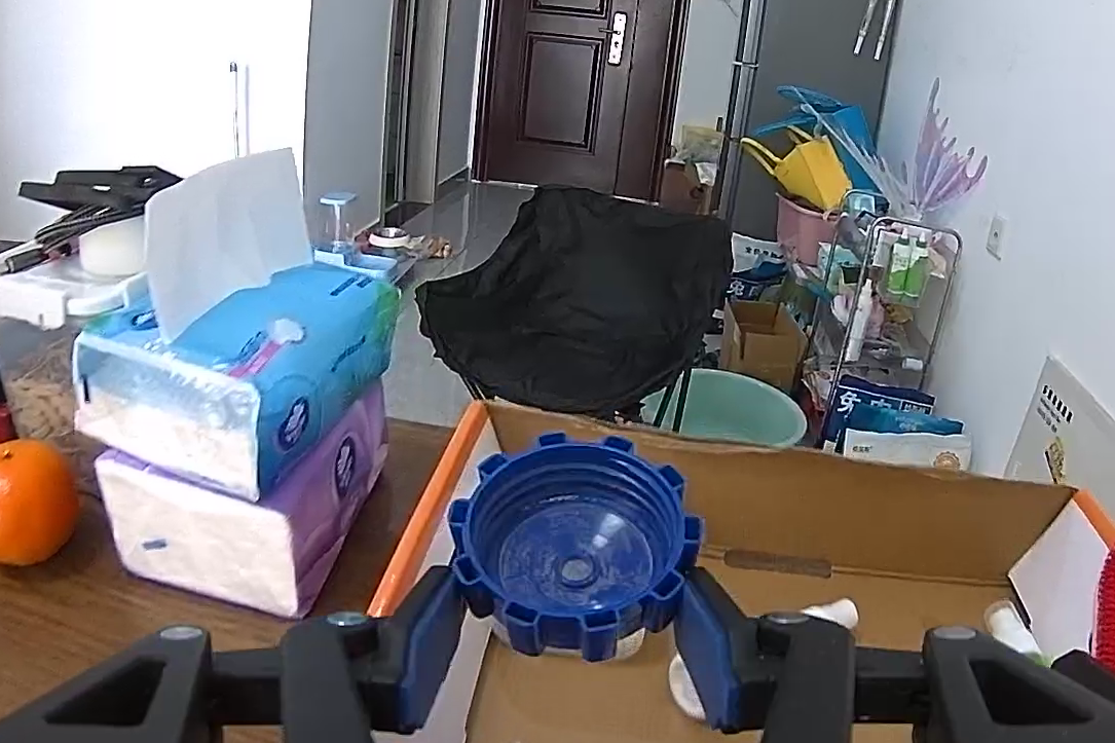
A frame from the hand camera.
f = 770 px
Could you tell me whether the blue lid @ [577, 544] would fit into a gap 8 cm wide?
Answer: Yes
which is nearer, the blue lid @ [577, 544] or the orange-rimmed cardboard box @ [925, 548]
Answer: blue lid
How distant is the blue lid @ [577, 544] from the orange-rimmed cardboard box @ [925, 548], in cm? Number only.
Answer: 29.0
